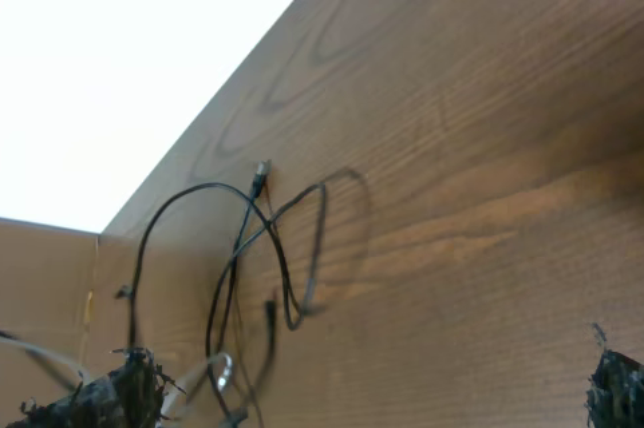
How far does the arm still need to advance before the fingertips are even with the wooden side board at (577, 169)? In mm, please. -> 140 millimetres
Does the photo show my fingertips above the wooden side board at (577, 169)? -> no
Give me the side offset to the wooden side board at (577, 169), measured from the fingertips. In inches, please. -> 4.2 inches right
